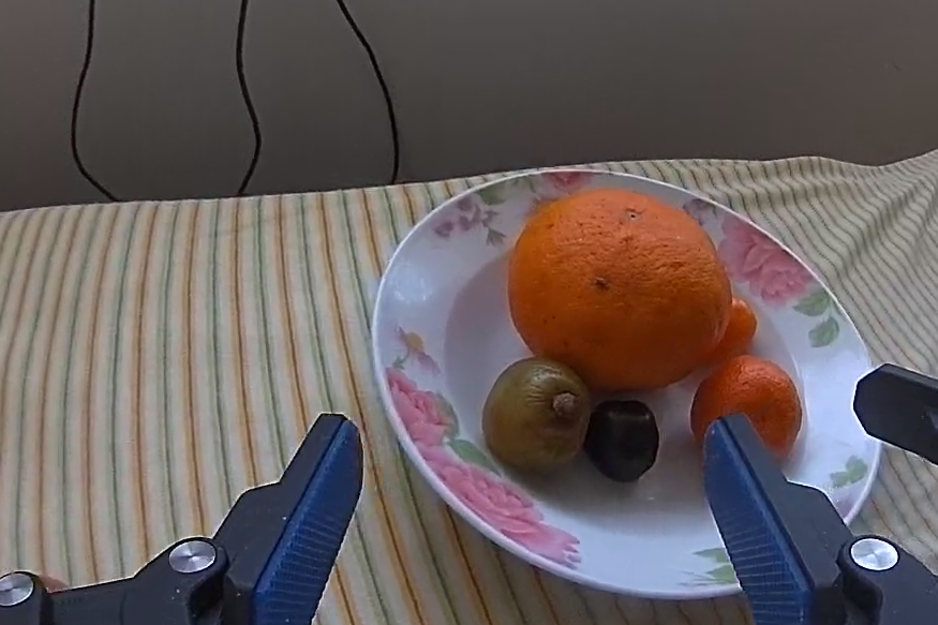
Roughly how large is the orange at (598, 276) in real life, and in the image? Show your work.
Physical size ≈ 7.1 cm
Edge pixels: (519, 233), (717, 342)
Size in the image = √((717 - 519)² + (342 - 233)²) = 226 px
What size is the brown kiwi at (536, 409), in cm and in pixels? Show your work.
Physical size ≈ 3.3 cm
Edge pixels: (521, 471), (549, 360)
Size in the image = √((549 - 521)² + (471 - 360)²) = 114 px
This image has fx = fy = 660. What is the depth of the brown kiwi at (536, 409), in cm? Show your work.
Distance = focal length · physical size / size in the image = 660 · 3.3 / 114 = 19.1 cm
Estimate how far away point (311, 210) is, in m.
0.270
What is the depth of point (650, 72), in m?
0.498
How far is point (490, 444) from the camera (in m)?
0.185
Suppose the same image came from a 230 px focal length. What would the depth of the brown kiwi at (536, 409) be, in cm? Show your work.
Distance = focal length · physical size / size in the image = 230 · 3.3 / 114 = 6.7 cm
